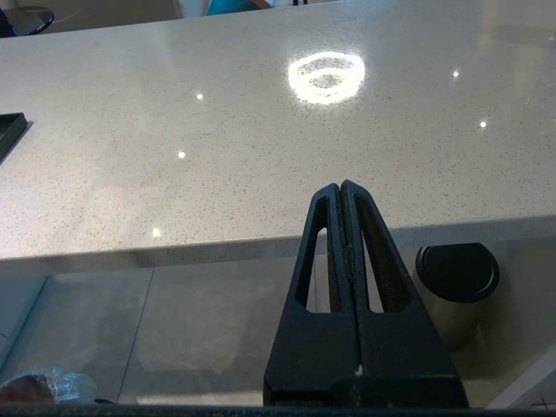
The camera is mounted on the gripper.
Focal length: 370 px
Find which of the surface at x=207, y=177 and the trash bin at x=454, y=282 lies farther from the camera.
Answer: trash bin at x=454, y=282
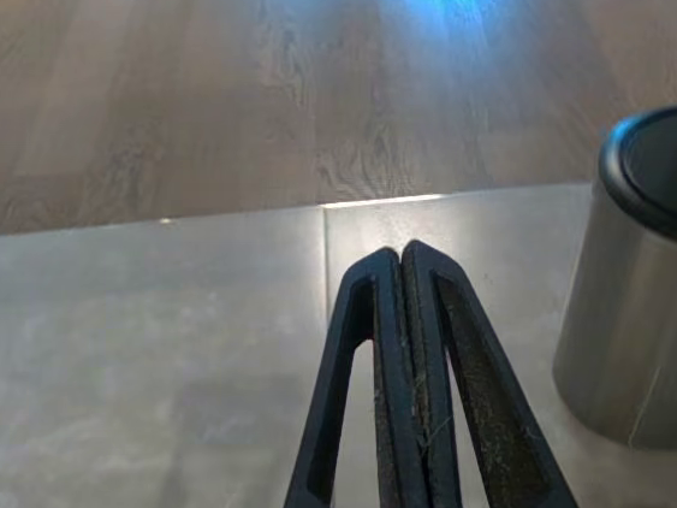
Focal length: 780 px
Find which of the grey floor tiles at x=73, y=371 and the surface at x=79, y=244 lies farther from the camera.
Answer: surface at x=79, y=244
